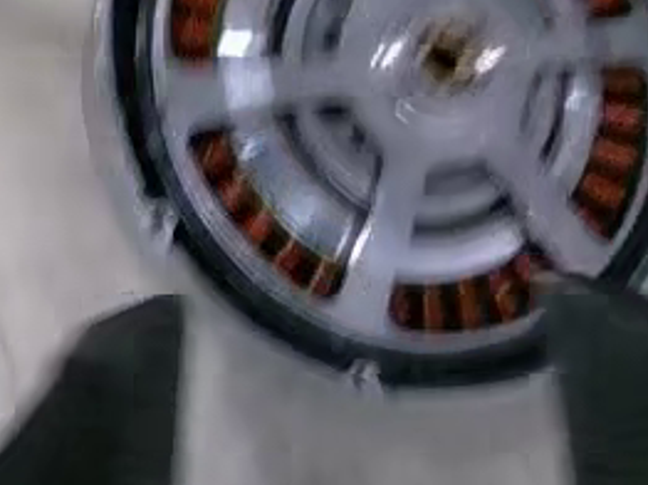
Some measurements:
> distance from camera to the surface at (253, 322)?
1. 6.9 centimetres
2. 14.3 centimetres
2. 14.3 centimetres
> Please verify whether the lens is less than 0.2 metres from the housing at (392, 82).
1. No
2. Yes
2. Yes
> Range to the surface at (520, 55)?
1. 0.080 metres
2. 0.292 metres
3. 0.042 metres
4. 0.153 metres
4. 0.153 metres
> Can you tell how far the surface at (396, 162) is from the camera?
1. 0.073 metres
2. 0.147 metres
2. 0.147 metres
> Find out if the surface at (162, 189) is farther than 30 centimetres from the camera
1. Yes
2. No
2. No
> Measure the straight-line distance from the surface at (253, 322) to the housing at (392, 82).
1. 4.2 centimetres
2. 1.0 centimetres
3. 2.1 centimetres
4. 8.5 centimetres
1. 4.2 centimetres
